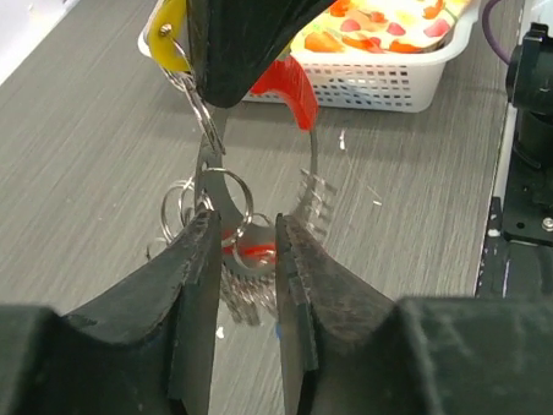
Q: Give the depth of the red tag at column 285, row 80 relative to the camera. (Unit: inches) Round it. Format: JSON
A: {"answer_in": 7}
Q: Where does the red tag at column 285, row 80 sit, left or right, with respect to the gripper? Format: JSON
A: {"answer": "right"}
